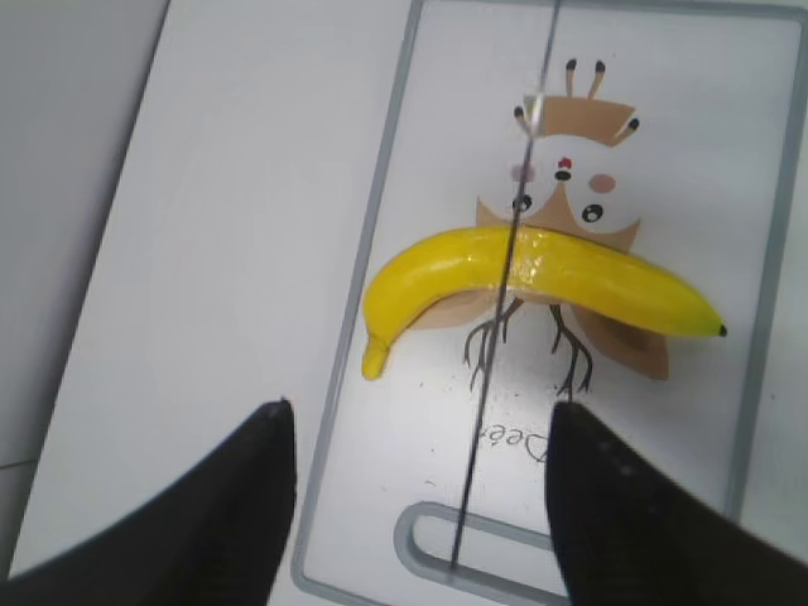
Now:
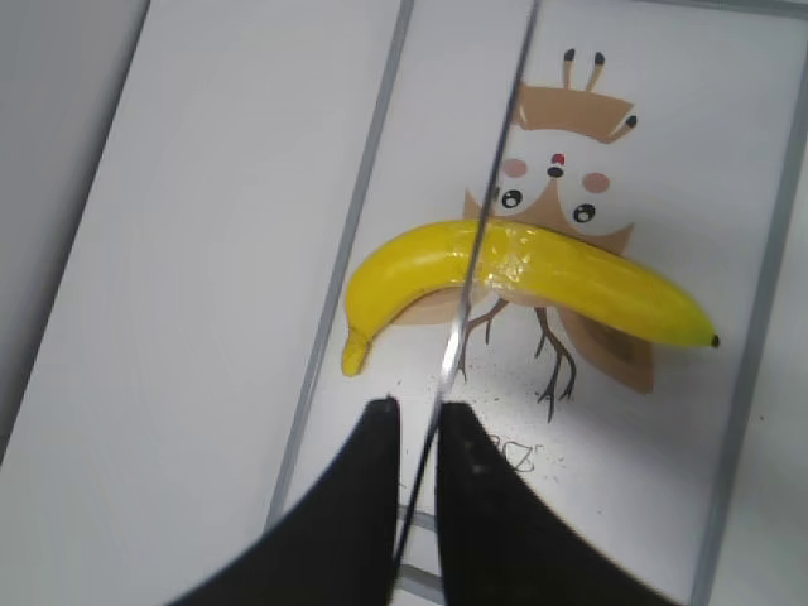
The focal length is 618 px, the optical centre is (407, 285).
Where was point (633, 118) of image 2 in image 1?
[635, 120]
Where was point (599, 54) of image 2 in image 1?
[599, 63]
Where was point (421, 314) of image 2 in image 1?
[439, 318]
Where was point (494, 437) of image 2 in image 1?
[515, 431]
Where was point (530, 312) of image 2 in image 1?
[545, 310]
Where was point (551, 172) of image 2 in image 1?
[558, 175]
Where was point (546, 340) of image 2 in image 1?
[561, 335]
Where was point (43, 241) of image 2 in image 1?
[67, 264]
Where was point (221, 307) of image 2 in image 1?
[245, 319]
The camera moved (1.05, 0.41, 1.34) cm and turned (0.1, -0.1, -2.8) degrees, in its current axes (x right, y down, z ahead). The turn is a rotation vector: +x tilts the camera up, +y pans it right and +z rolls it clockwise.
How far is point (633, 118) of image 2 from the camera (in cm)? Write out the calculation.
In image 1: (635, 120)
Lens distortion: small
Without the rotation = (635, 120) rotated by (-0.1, 0.1, 2.8) degrees = (644, 132)
Parallax in y = 132 - 118 = 14 px
Pixels from centre = 132 - 285 = -153 px
Depth = (focal length · move down - pixels from centre · move ahead) / parallax = (618 · 0.41 - (-153) · 1.34) / 14 = (253.38 - (-205.02)) / 14 = 458.4 / 14 = 32.7 cm
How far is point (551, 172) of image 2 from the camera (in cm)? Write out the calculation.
In image 1: (558, 175)
Lens distortion: small
Without the rotation = (558, 175) rotated by (-0.1, 0.1, 2.8) degrees = (564, 184)
Parallax in x = 564 - 551 = 13 px
Pixels from centre = 564 - 407 = 157 px
Depth = (focal length · move right - pixels from centre · move ahead) / parallax = (618 · 1.05 - 157 · 1.34) / 13 = (648.9 - 210.38) / 13 = 438.52 / 13 = 33.7 cm
